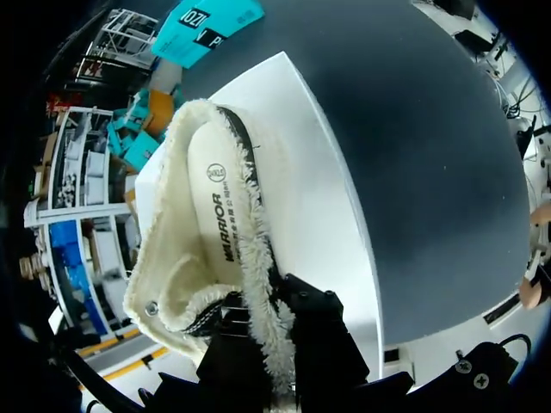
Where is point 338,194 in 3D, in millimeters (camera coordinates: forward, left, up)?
(233, -77, 22)

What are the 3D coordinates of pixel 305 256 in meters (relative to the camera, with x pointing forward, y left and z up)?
(0.258, -0.036, -0.066)

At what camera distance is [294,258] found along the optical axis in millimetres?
264

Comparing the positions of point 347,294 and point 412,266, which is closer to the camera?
point 412,266

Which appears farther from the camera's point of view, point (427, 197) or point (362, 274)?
point (362, 274)

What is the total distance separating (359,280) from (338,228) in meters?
0.082

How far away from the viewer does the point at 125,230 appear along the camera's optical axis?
1.329 metres

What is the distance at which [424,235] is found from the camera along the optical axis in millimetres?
186

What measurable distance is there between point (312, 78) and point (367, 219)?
0.235m

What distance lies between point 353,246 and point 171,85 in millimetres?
2478

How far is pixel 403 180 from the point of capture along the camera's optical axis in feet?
0.644

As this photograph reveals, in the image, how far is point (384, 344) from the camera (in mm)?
205

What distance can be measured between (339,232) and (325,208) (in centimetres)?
3.9

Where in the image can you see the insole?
(219, 216)

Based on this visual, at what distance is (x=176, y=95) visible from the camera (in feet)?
4.480

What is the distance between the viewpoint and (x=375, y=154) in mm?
210

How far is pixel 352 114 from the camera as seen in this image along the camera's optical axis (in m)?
0.217

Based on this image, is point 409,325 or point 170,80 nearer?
point 409,325
